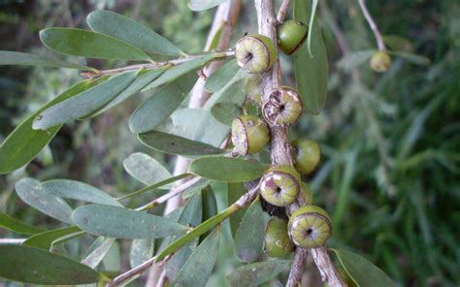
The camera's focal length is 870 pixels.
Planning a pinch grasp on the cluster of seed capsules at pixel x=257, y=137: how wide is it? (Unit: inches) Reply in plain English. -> I'd put it at 0.6 in.
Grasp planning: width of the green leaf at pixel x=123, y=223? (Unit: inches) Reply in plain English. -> Somewhere near 0.2 in.
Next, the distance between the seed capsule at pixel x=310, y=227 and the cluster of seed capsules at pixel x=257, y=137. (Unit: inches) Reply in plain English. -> Estimated: 0.9 in.
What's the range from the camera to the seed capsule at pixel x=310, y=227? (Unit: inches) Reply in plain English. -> Looks like 6.2 in.
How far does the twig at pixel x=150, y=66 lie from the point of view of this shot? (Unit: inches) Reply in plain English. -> Depth: 7.3 in.
